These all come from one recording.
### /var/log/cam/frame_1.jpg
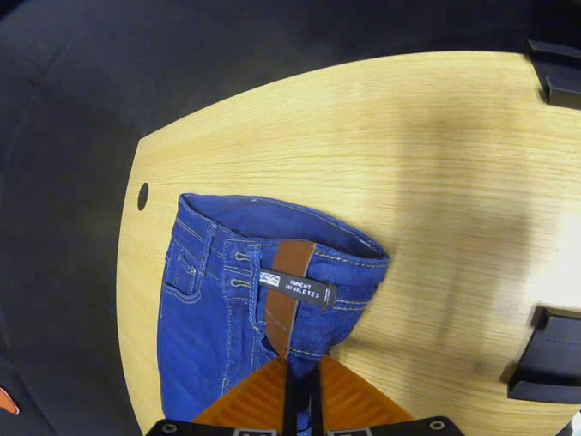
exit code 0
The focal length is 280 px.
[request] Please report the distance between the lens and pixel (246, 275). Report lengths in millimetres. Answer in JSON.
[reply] {"result_mm": 187}
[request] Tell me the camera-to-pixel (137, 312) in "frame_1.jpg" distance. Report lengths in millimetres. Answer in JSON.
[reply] {"result_mm": 405}
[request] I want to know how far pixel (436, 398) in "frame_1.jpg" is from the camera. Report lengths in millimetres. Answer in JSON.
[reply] {"result_mm": 112}
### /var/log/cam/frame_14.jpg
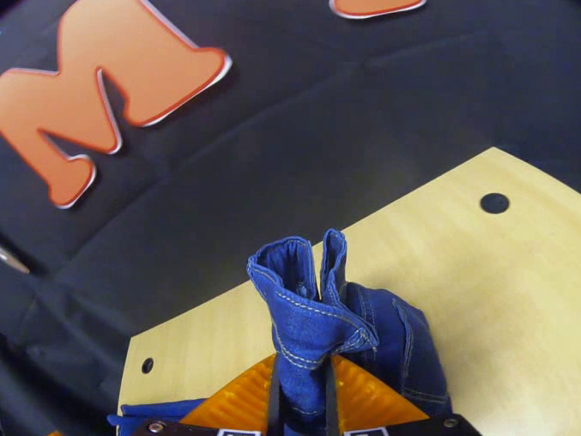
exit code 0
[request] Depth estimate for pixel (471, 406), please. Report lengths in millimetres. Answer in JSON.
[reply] {"result_mm": 121}
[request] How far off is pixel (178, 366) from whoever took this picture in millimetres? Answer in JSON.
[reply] {"result_mm": 312}
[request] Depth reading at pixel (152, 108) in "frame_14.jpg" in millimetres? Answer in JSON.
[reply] {"result_mm": 308}
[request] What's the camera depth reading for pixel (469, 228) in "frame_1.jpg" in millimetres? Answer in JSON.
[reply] {"result_mm": 126}
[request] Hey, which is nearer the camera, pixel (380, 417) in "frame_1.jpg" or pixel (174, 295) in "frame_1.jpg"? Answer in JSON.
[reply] {"result": "pixel (380, 417) in \"frame_1.jpg\""}
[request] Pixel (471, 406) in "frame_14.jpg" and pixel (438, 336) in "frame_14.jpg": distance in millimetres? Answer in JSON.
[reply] {"result_mm": 80}
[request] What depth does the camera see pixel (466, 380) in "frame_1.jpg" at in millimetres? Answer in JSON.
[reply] {"result_mm": 104}
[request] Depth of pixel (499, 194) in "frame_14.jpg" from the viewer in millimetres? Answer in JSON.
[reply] {"result_mm": 275}
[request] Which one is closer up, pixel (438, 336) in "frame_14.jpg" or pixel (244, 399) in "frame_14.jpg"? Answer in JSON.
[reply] {"result": "pixel (244, 399) in \"frame_14.jpg\""}
